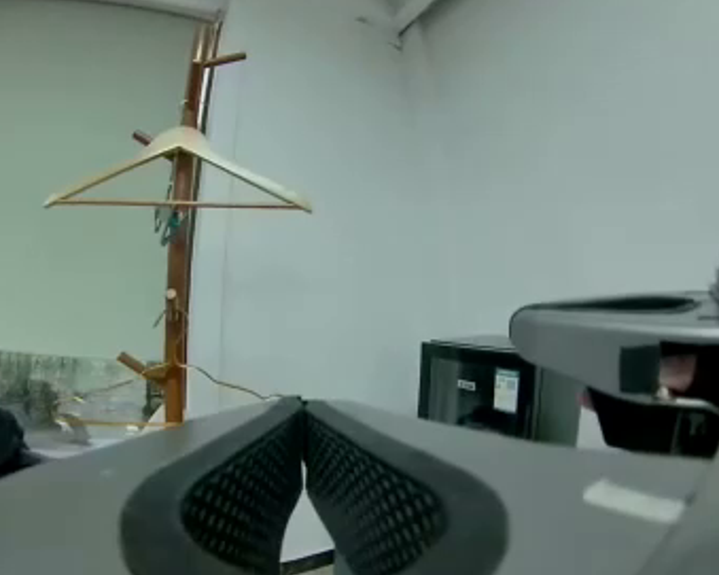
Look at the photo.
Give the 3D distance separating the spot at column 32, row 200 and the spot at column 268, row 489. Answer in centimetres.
137.9 centimeters or so.
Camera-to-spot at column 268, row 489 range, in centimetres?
About 8.7 centimeters from the camera.
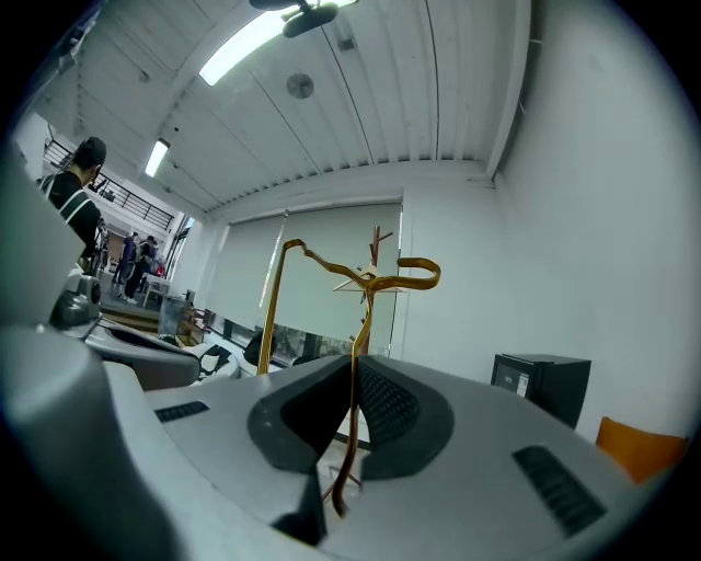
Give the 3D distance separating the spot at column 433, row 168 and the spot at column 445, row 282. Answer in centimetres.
122.5 centimeters or so.
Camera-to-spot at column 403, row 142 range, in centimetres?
About 139.0 centimeters from the camera.
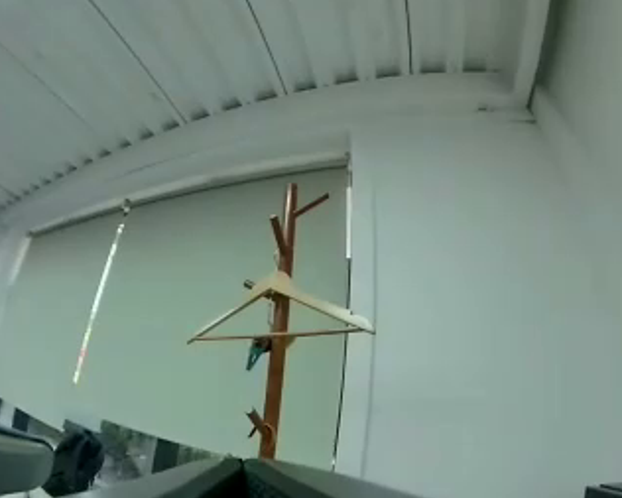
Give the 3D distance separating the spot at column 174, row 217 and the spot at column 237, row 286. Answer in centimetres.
80.7 centimeters or so.
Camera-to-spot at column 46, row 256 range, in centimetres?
About 225.8 centimeters from the camera.
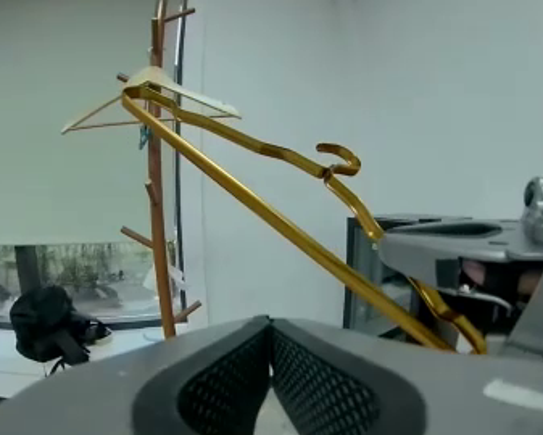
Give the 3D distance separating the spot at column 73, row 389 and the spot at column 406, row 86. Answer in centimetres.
145.1 centimeters or so.
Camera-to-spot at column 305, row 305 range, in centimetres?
About 137.6 centimeters from the camera.
